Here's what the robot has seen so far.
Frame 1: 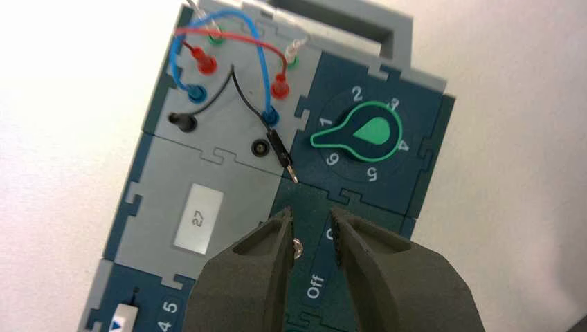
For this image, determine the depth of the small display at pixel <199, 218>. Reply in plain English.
Estimated at 22.4 centimetres.

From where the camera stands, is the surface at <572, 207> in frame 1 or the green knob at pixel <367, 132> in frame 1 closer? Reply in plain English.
The green knob at pixel <367, 132> in frame 1, it seems.

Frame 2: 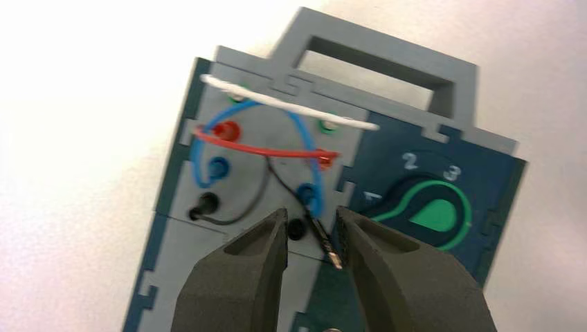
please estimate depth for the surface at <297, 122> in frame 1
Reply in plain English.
Its depth is about 22.5 centimetres.

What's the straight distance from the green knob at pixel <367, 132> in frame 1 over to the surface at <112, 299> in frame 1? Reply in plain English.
About 22.3 centimetres, straight-line.

